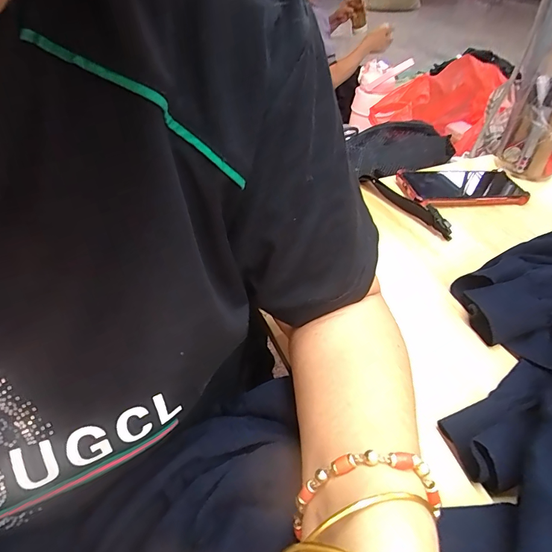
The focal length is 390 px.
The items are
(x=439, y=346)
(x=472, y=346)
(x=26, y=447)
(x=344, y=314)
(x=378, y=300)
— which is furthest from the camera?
(x=439, y=346)

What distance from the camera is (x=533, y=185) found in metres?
0.570

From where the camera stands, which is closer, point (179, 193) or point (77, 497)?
point (179, 193)

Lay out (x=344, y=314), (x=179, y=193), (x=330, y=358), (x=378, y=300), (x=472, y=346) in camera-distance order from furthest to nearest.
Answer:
(x=472, y=346) > (x=378, y=300) > (x=344, y=314) > (x=330, y=358) > (x=179, y=193)

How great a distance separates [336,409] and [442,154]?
0.595 m

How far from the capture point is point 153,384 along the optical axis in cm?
20.2

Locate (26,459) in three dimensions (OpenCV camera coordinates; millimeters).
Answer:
(-118, 87, 185)

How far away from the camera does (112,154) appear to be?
149mm

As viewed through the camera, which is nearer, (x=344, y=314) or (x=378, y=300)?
(x=344, y=314)

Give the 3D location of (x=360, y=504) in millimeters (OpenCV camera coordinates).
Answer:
(30, 82, 140)

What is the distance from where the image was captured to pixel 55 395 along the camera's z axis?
0.184 meters

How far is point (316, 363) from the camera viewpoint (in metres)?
0.238

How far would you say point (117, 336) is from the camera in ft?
0.611

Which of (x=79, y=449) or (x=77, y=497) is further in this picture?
(x=77, y=497)

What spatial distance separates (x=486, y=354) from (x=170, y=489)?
0.959 feet

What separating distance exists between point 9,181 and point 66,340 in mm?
75

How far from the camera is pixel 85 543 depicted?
0.218m

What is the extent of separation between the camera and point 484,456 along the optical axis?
26.0 cm

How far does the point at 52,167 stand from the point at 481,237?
47.5cm

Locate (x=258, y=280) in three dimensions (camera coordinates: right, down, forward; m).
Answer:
(-0.010, 0.003, 0.236)

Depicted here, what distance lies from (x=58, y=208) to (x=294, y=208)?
0.109m

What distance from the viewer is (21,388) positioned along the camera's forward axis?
0.180m

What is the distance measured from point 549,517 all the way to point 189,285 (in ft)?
0.777
